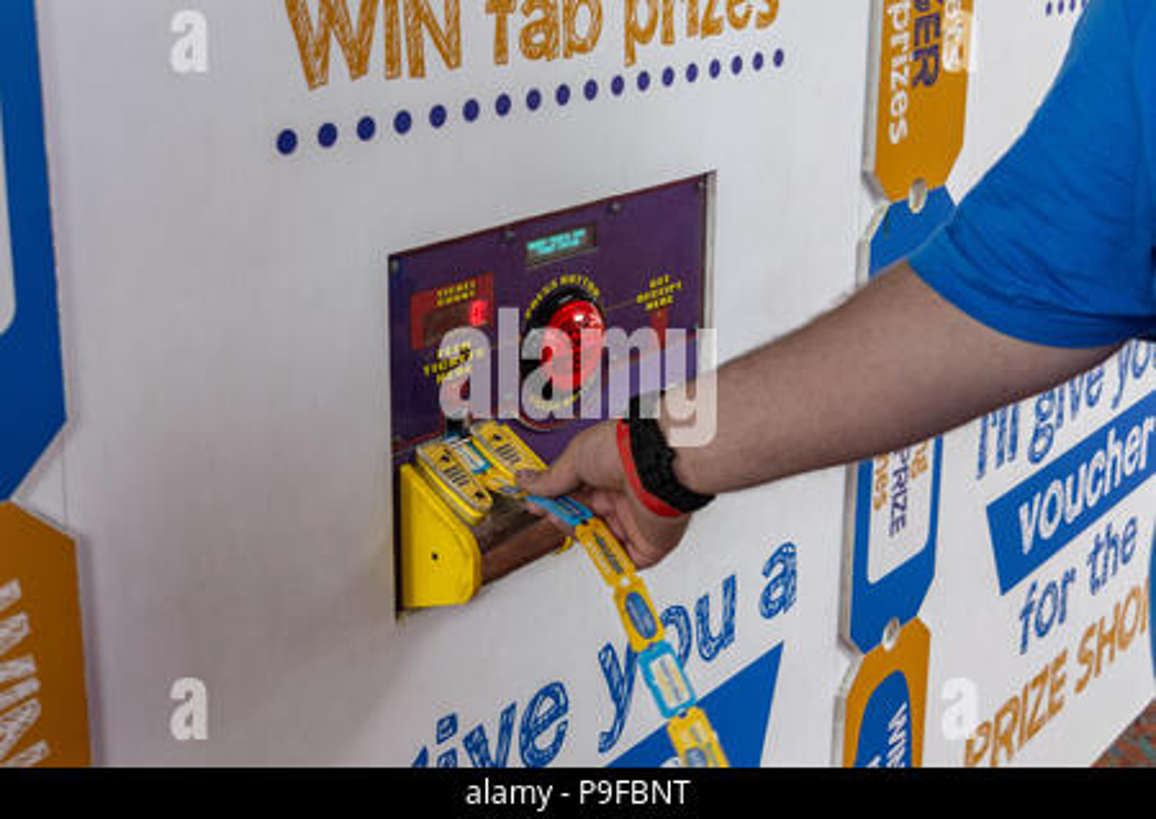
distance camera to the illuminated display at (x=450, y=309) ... 5.2 ft
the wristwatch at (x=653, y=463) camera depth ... 5.2 ft
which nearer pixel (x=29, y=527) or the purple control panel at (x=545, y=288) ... Pixel (x=29, y=527)
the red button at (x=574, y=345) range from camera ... 5.5 ft
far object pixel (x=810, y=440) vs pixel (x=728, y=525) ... Pixel (x=728, y=525)
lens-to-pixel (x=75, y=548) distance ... 4.6 ft
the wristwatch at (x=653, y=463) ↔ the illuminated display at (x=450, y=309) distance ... 0.6 ft
